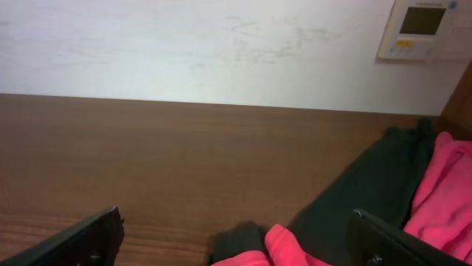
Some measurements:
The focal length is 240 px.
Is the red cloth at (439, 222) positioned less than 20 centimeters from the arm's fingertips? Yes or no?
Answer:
No
